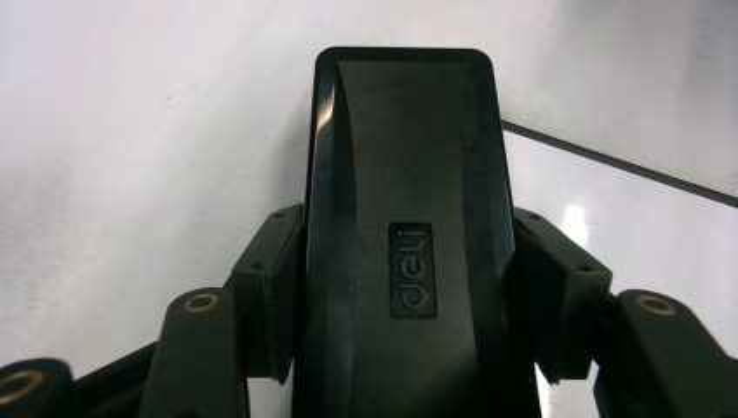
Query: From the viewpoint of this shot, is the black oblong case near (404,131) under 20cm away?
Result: Yes.
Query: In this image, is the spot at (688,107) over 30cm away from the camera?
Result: No.
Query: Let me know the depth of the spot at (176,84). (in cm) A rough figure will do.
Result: The depth is 14cm.
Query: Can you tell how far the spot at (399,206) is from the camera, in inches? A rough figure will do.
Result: I'd estimate 3in.
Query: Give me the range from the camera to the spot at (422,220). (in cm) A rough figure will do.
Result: Around 8cm.
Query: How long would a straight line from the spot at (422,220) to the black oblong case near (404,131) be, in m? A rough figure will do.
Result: Roughly 0.02m.
